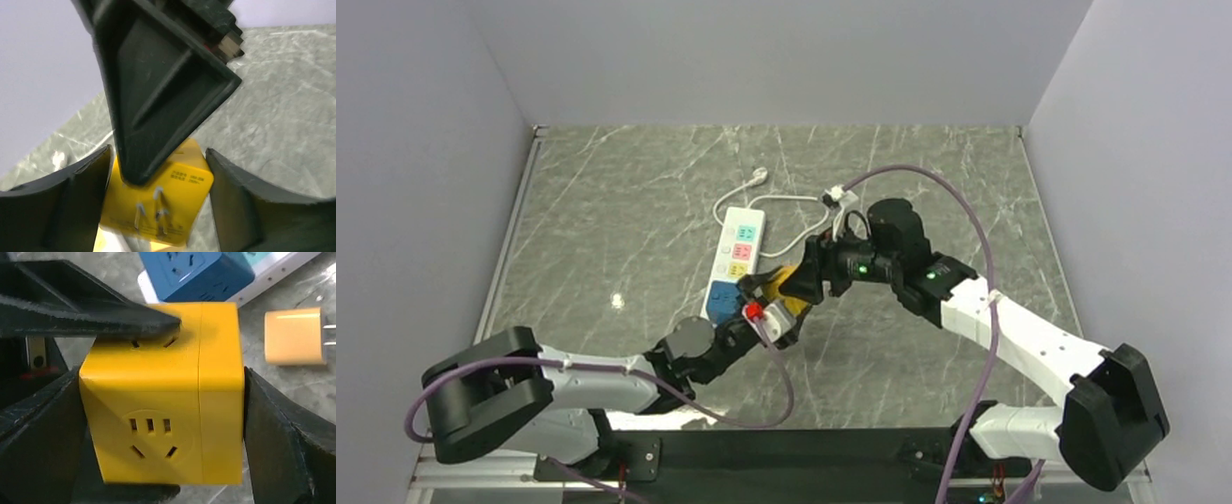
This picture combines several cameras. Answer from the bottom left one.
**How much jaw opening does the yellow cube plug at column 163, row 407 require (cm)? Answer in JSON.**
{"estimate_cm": 5.6}

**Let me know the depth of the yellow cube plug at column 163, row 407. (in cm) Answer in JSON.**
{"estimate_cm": 12.8}

